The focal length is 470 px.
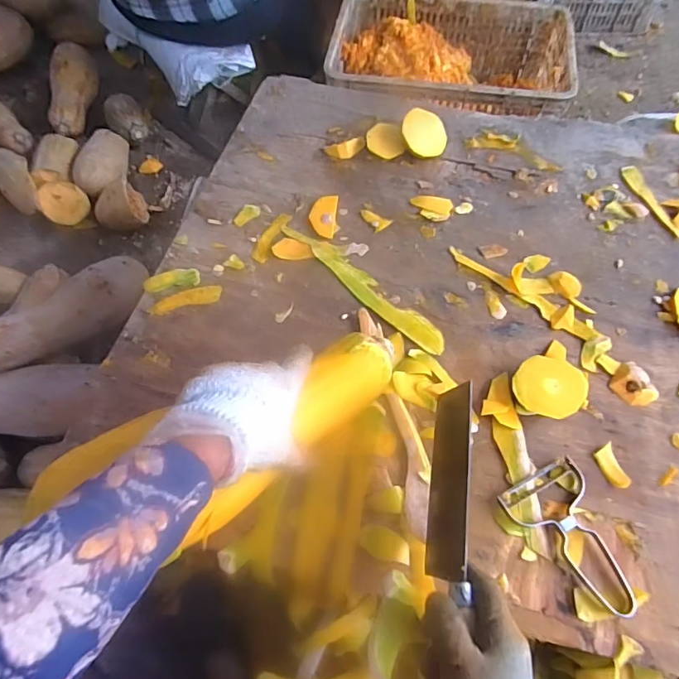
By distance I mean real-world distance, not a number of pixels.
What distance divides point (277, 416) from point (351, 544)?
0.17 metres

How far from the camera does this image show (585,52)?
1511 mm

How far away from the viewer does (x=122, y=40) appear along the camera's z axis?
1249mm

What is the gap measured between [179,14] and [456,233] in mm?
811

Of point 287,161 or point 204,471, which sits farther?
point 287,161

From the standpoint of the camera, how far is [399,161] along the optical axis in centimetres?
73.0

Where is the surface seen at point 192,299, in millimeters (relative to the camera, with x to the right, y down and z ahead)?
(-184, -49, 615)

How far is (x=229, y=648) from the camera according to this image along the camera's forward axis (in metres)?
0.64

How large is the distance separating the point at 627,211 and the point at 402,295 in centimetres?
35.7

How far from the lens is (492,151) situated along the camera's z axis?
2.431 feet

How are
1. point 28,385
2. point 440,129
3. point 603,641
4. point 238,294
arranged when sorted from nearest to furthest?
point 603,641
point 238,294
point 440,129
point 28,385

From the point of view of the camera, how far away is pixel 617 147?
73.7 centimetres

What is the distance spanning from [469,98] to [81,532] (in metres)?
1.04

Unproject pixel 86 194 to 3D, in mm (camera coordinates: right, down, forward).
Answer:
(-586, -334, 1162)

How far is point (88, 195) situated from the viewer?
1162 mm

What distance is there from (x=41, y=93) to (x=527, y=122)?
1.39 m

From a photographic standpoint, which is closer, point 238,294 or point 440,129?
point 238,294

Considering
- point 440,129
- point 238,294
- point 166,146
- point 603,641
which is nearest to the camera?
point 603,641

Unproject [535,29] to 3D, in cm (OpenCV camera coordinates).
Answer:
(48.0, -75.1, 119.1)

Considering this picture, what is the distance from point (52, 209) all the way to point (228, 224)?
69.6 cm

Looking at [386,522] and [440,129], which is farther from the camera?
[440,129]

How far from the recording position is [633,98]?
140.6 centimetres

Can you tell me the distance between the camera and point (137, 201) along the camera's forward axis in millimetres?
1152
